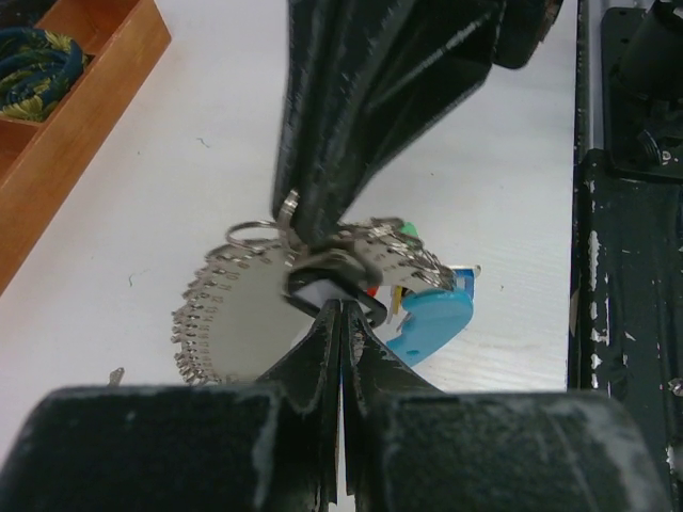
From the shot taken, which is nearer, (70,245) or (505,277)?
(505,277)

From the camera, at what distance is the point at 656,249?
0.929ft

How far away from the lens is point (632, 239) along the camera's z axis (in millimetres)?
288

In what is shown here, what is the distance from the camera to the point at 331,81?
0.09m

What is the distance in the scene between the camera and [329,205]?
108 millimetres

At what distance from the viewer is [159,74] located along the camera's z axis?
41.2cm

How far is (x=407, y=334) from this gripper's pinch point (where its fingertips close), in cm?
2.7

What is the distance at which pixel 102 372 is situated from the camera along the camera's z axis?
275mm

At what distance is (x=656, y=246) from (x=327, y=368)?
29.5cm

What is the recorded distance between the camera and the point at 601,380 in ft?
0.82

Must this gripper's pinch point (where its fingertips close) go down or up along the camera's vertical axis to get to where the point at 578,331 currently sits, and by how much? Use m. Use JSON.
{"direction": "down", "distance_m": 0.030}

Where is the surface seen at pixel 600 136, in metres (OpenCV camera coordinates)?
(0.203, -0.096, 0.332)

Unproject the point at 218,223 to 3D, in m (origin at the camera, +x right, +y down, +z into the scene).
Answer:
(-0.101, -0.025, 0.324)

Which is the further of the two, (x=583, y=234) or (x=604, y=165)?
(x=604, y=165)

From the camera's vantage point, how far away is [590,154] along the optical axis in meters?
0.33

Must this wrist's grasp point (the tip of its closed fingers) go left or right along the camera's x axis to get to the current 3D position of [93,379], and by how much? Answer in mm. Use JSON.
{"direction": "left", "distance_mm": 167}

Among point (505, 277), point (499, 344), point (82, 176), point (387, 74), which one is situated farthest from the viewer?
point (82, 176)

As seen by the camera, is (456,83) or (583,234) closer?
(456,83)

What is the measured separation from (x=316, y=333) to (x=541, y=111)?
1.089 ft

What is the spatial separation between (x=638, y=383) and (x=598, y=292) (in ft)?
0.19

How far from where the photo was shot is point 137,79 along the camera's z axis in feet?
1.30

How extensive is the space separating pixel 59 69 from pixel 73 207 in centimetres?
12.5

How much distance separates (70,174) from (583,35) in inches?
18.93

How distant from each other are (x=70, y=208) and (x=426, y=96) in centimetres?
33.3

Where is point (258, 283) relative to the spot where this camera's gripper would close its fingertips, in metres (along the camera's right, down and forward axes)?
(-0.032, -0.009, 0.010)

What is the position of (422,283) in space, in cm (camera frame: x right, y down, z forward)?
(2.5, 0.9, 13.8)

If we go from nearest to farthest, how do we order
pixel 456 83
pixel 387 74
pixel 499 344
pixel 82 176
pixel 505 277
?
pixel 387 74 < pixel 456 83 < pixel 499 344 < pixel 505 277 < pixel 82 176
